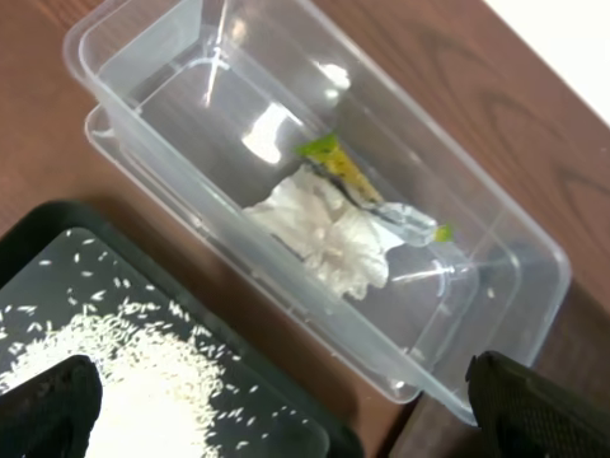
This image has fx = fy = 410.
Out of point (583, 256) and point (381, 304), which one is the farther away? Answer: Point (583, 256)
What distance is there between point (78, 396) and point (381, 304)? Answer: Approximately 28.4 centimetres
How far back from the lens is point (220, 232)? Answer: Approximately 29.7 centimetres
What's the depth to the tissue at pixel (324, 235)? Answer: Approximately 29.9 centimetres
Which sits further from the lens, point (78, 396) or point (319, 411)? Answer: Point (319, 411)
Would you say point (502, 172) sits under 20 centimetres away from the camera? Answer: No
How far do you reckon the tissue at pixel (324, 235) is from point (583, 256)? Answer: Approximately 30.6 centimetres
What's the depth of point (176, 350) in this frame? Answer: Approximately 28.4 centimetres
